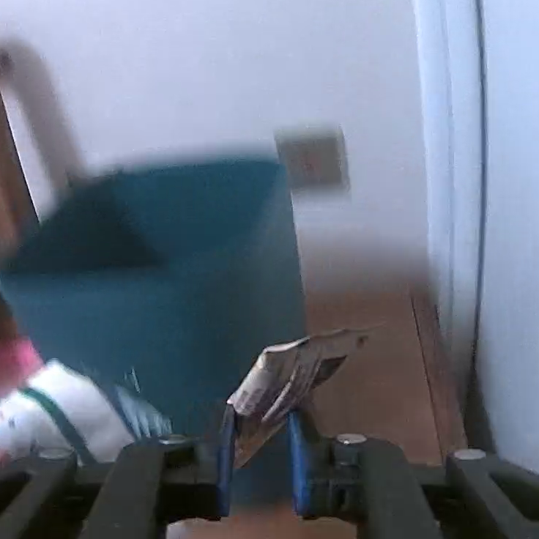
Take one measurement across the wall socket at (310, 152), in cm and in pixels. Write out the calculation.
True size ≈ 7.9 cm
Opposite edges: (309, 130), (314, 191)
Apparent size = √((314 - 309)² + (191 - 130)²) = 61 px
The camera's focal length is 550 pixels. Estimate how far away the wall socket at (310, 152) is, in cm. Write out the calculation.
Distance from the camera = focal length · true size / apparent size = 550 · 7.9 / 61 = 71.2 cm
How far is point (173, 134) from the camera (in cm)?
66.2
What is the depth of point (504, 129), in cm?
47.5
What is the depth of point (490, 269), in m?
0.588
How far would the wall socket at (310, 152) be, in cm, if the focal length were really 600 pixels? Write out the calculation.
Distance from the camera = focal length · true size / apparent size = 600 · 7.9 / 61 = 77.7 cm
